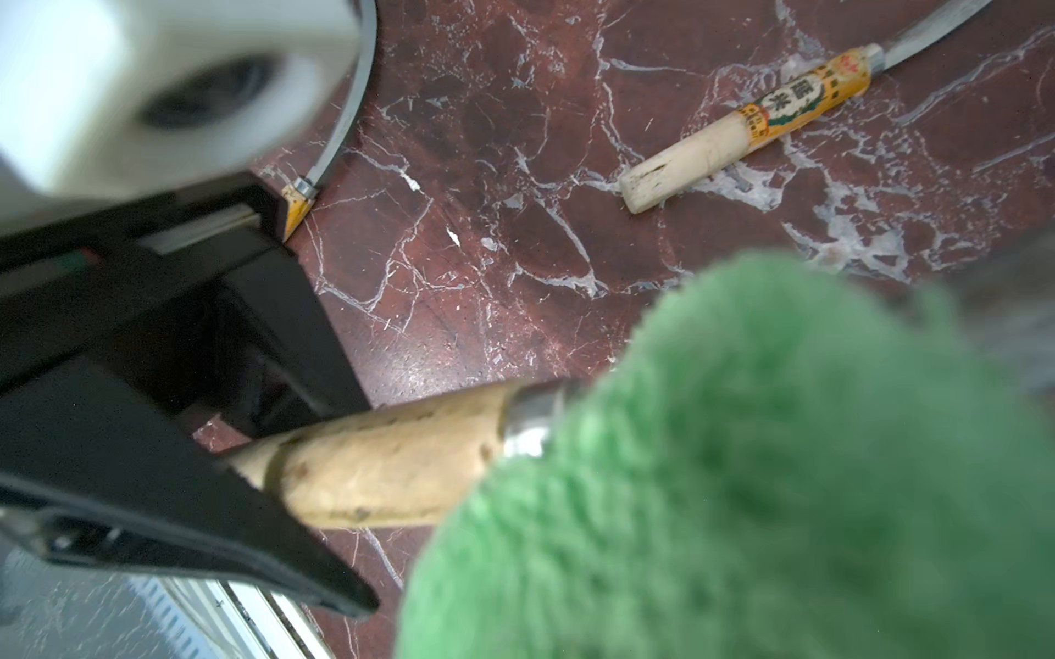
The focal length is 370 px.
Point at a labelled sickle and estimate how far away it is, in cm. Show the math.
Position in the image: (742, 132)
Edge pixels: (794, 77), (816, 117)
Size in the image = √((816 - 794)² + (117 - 77)²) = 46 px
Physical size ≈ 2.3 cm
Depth = focal length × physical size / size in the image = 370 × 2.3 / 46 = 18.5 cm
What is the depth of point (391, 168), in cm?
28.0
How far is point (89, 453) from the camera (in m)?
0.063
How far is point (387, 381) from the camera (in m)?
0.281
